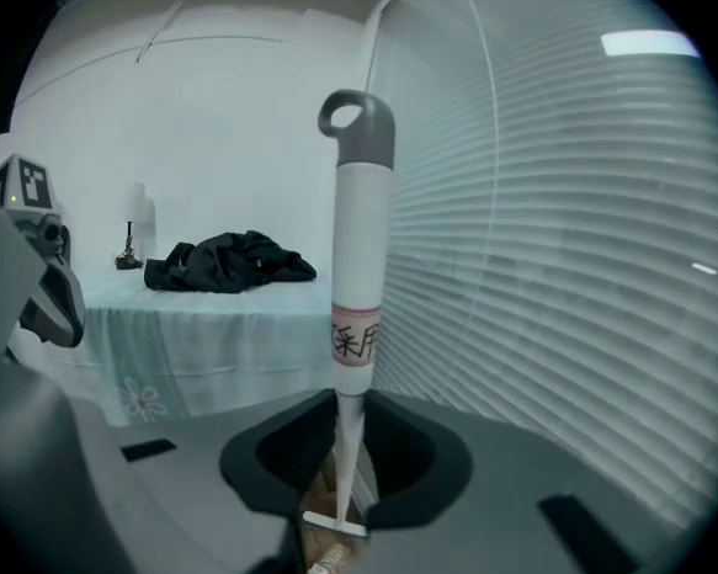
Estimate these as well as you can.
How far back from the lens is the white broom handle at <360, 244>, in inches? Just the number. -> 3.0
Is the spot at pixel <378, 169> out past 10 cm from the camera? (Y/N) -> N.
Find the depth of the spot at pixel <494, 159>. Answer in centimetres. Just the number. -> 20.8
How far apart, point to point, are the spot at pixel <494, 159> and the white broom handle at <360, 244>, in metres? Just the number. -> 0.290
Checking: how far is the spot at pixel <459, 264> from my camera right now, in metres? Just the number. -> 0.270
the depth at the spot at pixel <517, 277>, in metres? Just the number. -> 0.191
